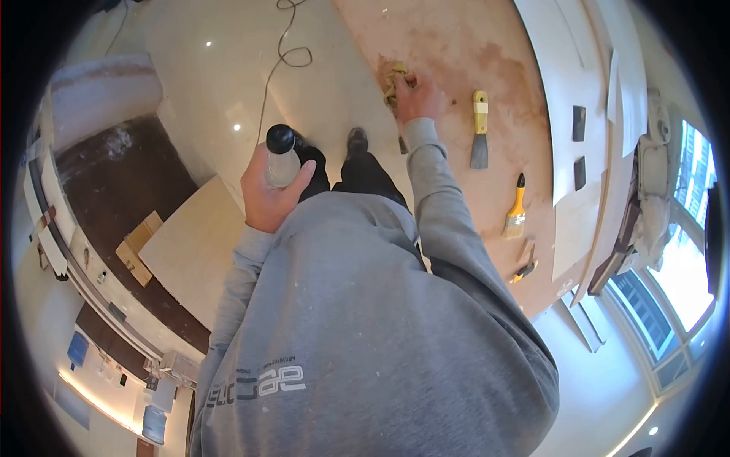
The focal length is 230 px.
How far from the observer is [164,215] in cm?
100.3

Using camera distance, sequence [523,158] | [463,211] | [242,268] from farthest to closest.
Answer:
[523,158], [463,211], [242,268]

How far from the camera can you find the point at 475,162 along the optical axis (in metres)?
0.502

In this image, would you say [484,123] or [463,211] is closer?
[463,211]

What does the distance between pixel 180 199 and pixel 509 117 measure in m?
1.663

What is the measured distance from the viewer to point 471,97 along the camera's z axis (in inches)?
16.20

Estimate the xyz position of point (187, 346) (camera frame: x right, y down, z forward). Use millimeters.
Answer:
(-785, 459, 702)

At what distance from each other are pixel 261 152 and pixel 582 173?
0.946m

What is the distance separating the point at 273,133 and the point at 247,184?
0.106 m

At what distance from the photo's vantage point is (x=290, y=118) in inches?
42.10

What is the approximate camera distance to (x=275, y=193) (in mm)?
298

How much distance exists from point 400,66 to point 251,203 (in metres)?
0.377

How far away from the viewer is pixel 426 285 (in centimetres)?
25.9

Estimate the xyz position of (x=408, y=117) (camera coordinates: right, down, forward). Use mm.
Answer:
(69, -216, 365)

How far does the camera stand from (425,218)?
0.358 meters

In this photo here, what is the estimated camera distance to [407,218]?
1.596 feet

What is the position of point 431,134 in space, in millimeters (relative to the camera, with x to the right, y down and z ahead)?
(113, -189, 377)

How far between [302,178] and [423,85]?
26.9 centimetres

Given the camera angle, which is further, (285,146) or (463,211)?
(463,211)

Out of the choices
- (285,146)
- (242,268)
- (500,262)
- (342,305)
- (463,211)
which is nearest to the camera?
(285,146)

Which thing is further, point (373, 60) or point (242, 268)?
point (373, 60)

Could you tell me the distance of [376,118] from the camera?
1.122m

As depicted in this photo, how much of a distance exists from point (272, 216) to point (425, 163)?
254mm
